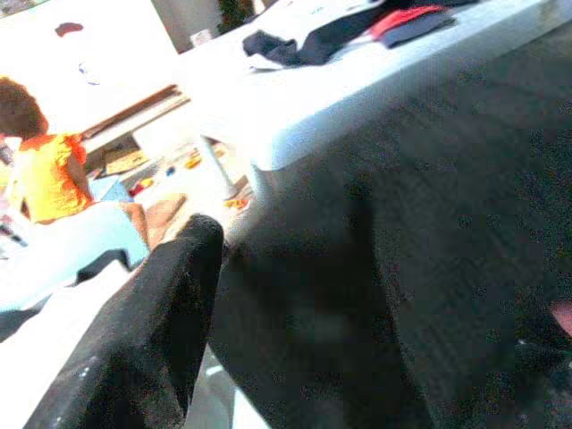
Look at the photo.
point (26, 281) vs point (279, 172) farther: point (26, 281)
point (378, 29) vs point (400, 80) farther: point (378, 29)
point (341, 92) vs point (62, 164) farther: point (62, 164)
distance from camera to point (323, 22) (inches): 17
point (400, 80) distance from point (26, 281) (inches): 24
